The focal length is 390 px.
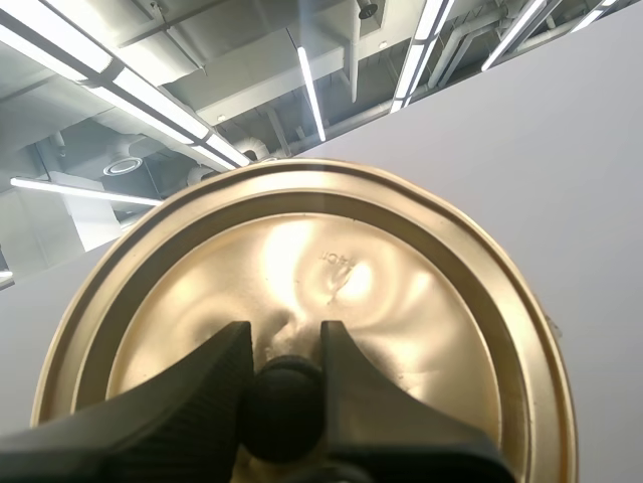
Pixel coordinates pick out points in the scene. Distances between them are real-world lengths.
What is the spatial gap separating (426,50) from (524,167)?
198.0cm

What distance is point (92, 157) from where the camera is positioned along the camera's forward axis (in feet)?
8.142

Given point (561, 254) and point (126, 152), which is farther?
point (126, 152)

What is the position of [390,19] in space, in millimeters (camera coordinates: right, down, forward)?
(370, -1258, 2268)

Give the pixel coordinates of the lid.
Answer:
(302, 262)

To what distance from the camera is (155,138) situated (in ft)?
7.947

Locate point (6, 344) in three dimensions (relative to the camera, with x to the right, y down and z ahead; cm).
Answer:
(-29.4, 10.0, 35.7)

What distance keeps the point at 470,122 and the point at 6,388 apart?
1.519ft

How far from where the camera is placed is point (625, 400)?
0.786ft

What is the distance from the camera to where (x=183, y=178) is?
117.60 inches

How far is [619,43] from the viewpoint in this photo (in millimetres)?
334

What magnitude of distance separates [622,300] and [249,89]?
233.3cm

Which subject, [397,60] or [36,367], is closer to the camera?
[36,367]

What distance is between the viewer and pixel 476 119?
0.333 metres

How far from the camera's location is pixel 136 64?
5.504ft

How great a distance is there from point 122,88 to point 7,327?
129.7cm

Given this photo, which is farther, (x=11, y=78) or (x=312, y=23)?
(x=312, y=23)

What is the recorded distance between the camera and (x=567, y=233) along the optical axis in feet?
0.937
